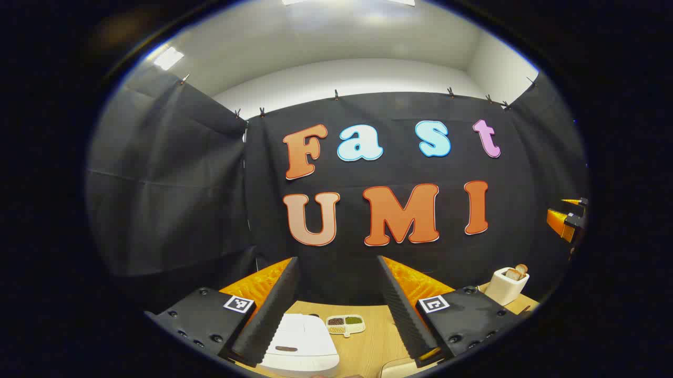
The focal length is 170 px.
Prompt: Which of the point at 311,84 and the point at 469,152 is at the front, depth-wise?
Response: point at 469,152

Prompt: Which of the point at 312,233 and the point at 310,70 is at the front, depth-wise?
Response: point at 312,233

Prompt: What's the distance to the point at 278,248 from the camera position? Use centimetres.
Response: 97.3

Prompt: At what distance from the camera does the point at 248,251 appear? Use centimetres.
Response: 95.8

Prompt: Please estimate how far the point at 469,152 lies from the point at 278,248. Use centimetres.
Response: 132.3

Prompt: How far do you reckon the point at 310,70 is from the point at 248,251? Use centimetres.
Response: 211.8

